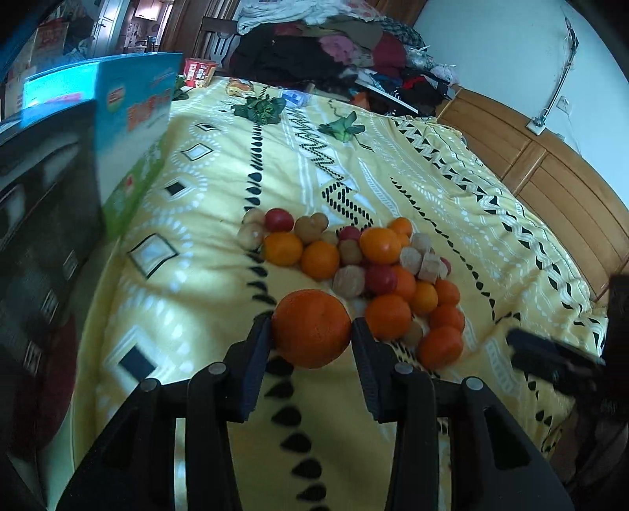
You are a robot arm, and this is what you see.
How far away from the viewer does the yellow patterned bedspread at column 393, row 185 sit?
47.6 centimeters
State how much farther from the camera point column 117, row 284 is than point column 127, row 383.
3.7 centimeters
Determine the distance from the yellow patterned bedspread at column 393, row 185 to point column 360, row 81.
113.0 centimeters
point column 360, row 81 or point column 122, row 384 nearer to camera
Point column 122, row 384
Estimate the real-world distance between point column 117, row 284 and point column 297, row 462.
16.7 centimeters
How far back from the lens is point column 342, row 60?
102.9 centimeters
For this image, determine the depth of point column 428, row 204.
47.6 centimeters
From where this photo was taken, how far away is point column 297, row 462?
10.1 centimeters
